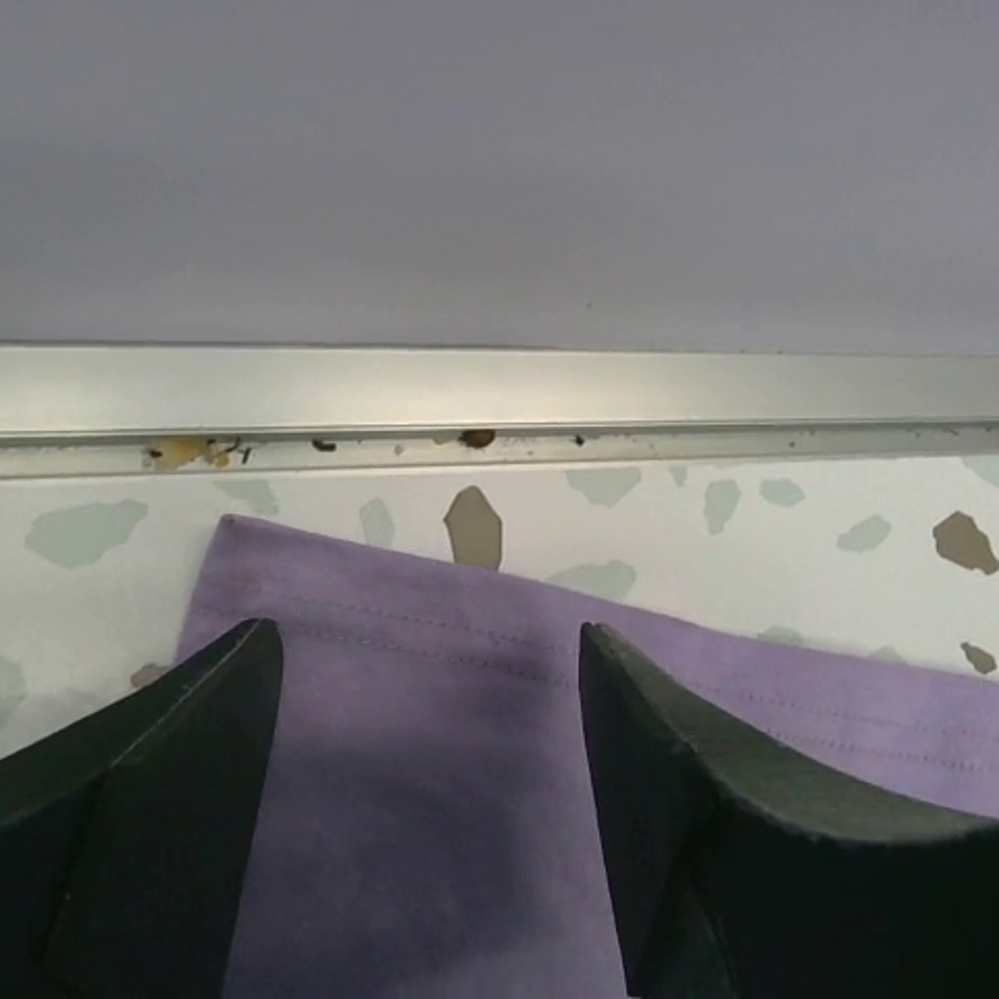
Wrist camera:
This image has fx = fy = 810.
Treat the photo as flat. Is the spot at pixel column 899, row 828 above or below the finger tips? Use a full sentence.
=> In the photo, the spot at pixel column 899, row 828 is below the finger tips.
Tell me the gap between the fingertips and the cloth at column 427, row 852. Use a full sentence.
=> The cloth sits 3.7 cm from the gripper's fingertips.
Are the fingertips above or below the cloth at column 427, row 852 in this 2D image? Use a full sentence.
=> The fingertips appear above the cloth at column 427, row 852 in the 2D image.
